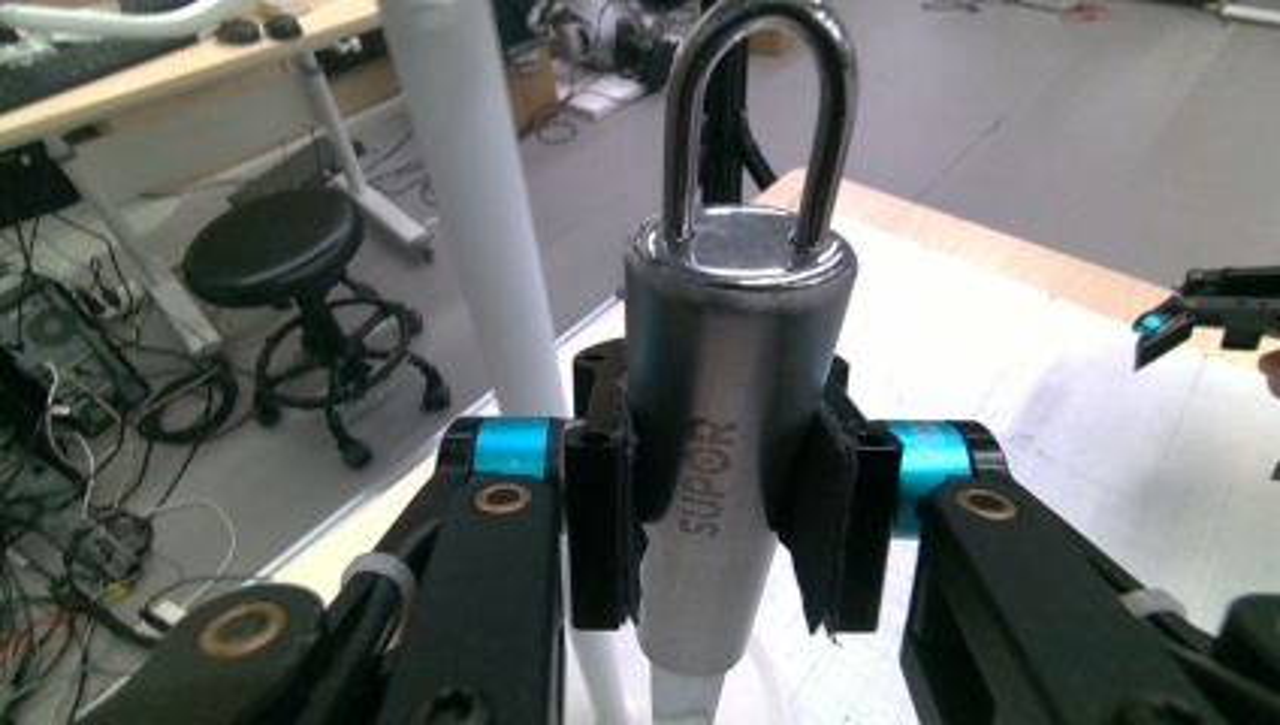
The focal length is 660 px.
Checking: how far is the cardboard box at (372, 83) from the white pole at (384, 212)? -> The 3D distance between the cardboard box at (372, 83) and the white pole at (384, 212) comes to 86.4 cm.
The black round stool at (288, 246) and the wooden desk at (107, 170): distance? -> The direct distance between the black round stool at (288, 246) and the wooden desk at (107, 170) works out to 78.4 cm.
